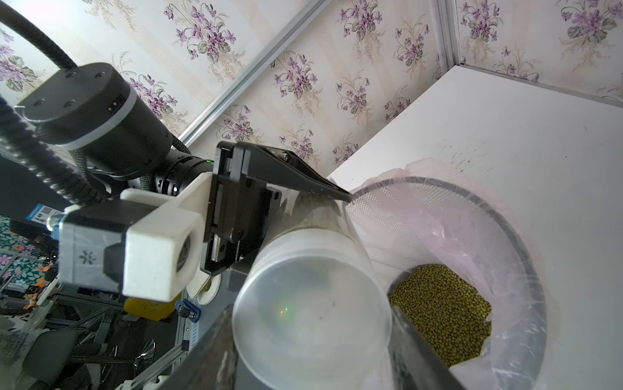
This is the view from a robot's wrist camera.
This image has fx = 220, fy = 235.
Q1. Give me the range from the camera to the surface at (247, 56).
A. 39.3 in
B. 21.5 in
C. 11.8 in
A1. B

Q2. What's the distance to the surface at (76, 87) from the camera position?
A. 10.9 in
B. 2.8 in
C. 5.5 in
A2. C

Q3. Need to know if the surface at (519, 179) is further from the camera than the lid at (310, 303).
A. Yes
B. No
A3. A

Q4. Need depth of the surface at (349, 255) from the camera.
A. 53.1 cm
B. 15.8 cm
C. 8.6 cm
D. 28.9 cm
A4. C

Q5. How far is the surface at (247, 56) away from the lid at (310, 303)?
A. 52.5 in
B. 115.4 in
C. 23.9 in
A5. C

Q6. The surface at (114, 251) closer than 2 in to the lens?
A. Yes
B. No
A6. B

